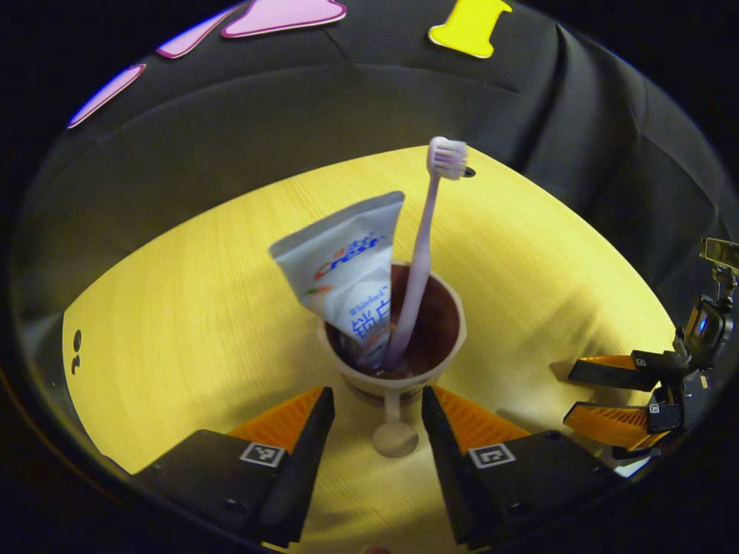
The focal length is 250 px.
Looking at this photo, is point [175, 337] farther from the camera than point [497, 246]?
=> no
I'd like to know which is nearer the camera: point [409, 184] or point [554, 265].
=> point [554, 265]
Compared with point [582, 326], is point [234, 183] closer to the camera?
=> no
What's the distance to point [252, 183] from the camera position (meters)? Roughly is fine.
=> 0.35 m
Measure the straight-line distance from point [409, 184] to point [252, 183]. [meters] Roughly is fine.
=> 0.26 m
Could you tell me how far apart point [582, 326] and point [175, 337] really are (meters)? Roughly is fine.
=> 0.47 m
